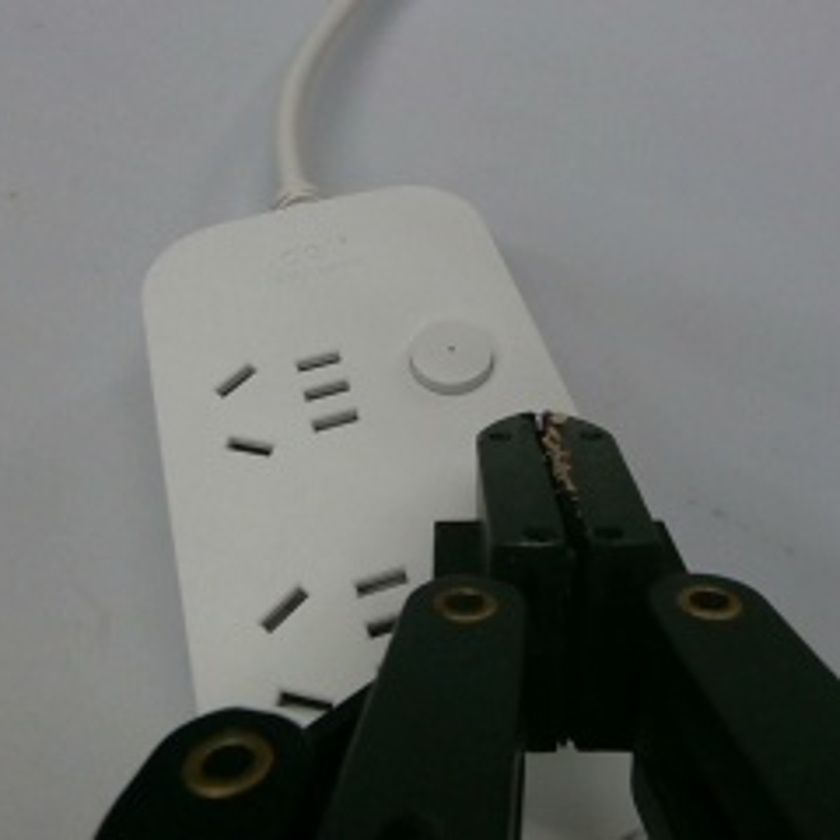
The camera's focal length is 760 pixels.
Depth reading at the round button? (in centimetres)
13.0
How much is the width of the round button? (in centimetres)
1.4
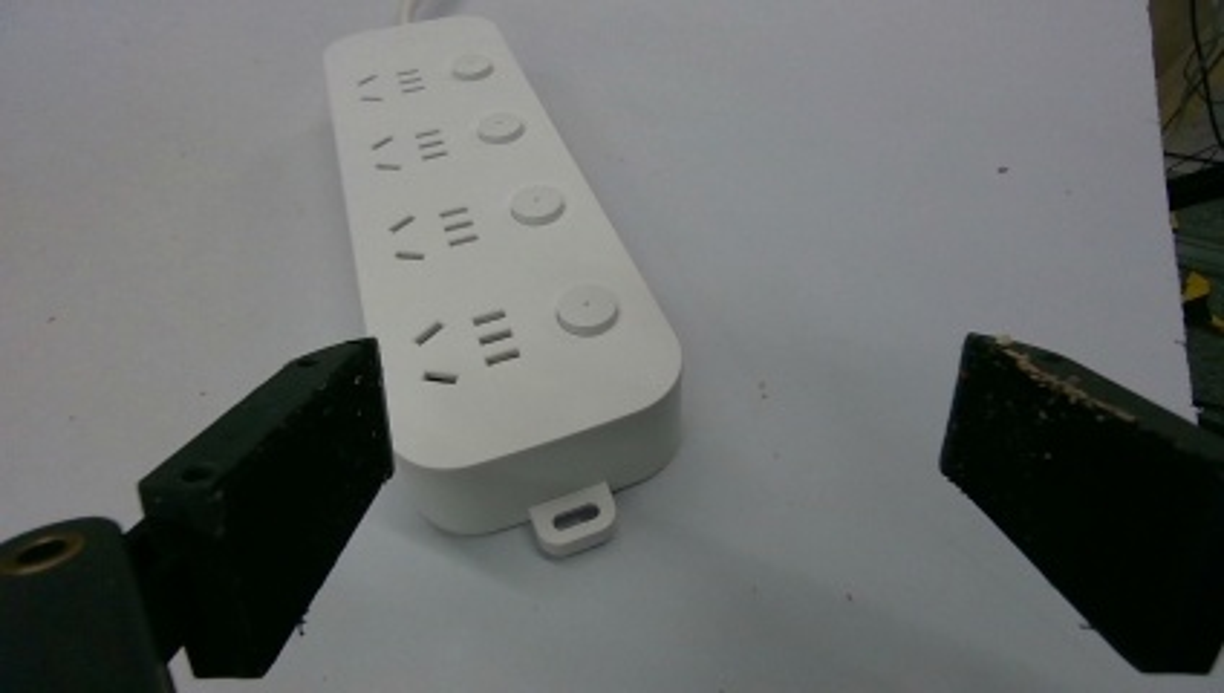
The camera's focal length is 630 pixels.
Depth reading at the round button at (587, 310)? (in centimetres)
14.6
